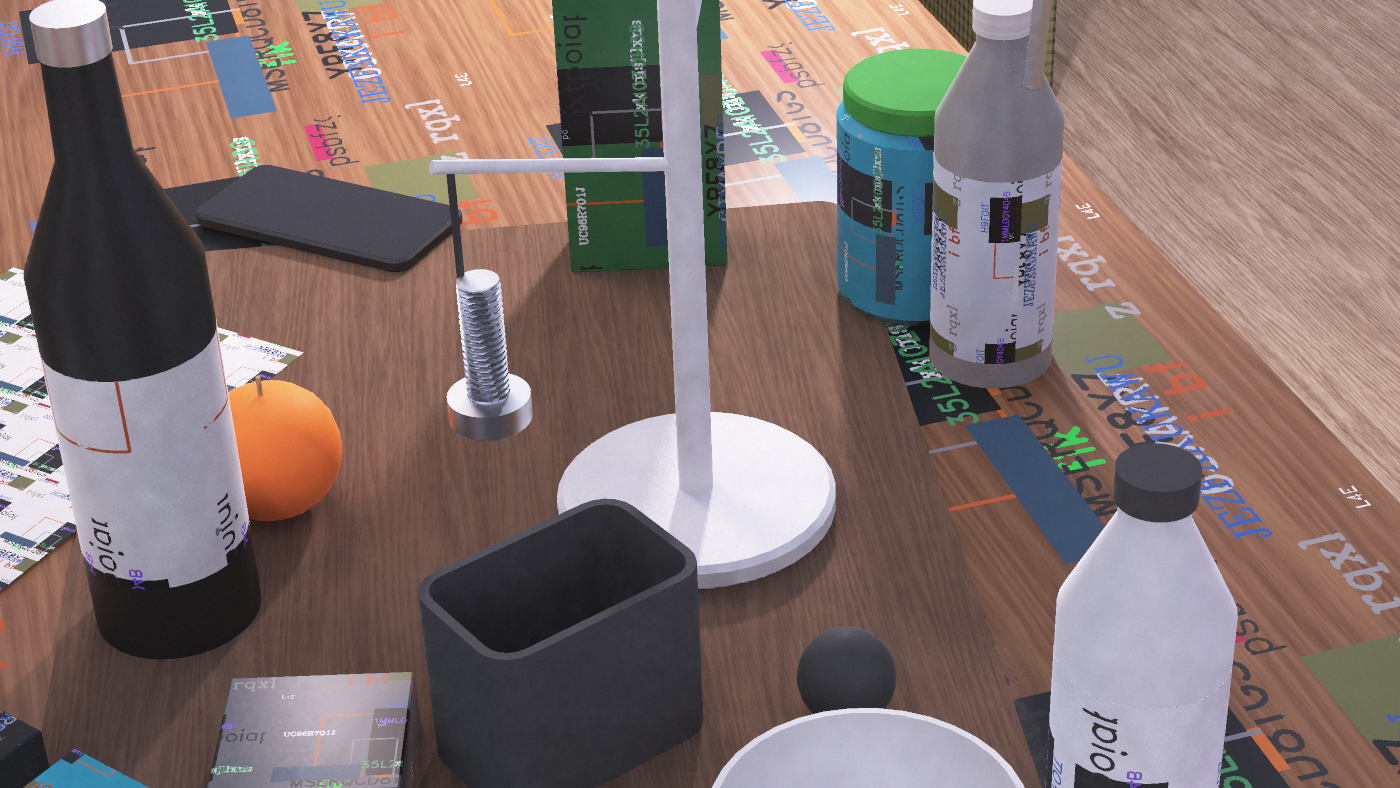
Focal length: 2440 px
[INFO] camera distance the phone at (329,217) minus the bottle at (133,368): 413 mm
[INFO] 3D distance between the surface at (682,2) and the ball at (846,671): 292 mm
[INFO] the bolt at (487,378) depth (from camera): 1086 mm
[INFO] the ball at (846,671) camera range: 1027 mm
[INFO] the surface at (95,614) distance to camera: 1122 mm
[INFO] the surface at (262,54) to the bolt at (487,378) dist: 643 mm
